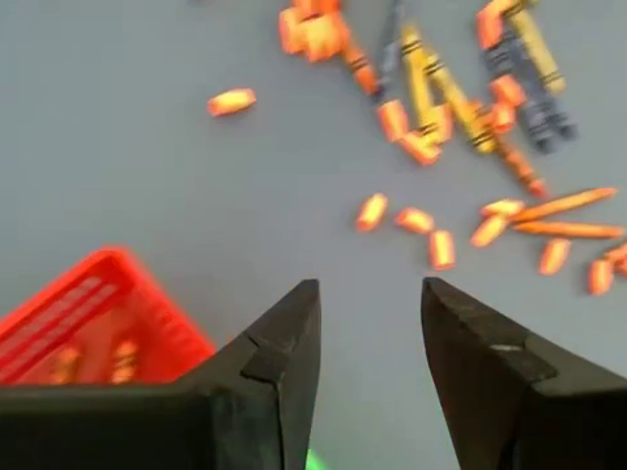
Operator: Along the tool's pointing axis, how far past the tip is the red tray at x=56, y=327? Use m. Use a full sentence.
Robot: The approach-axis offset between the TCP and the red tray at x=56, y=327 is 0.070 m.
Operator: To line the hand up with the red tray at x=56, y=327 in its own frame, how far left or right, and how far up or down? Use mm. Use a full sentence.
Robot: It's 136 mm to the left and 53 mm down in the gripper's frame.
